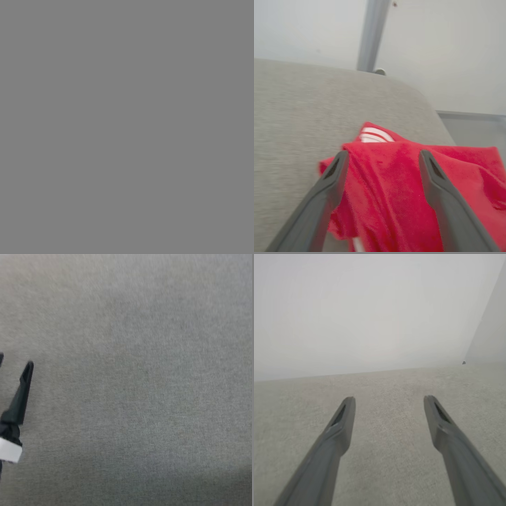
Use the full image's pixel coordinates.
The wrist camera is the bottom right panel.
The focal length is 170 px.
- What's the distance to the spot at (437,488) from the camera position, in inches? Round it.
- 7in.
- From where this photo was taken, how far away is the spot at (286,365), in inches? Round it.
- 18in.
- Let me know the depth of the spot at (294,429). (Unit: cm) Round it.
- 25cm.
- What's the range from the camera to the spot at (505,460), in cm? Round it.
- 22cm.
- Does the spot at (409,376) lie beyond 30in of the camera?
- Nope.
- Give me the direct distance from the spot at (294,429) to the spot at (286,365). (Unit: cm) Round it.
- 26cm.
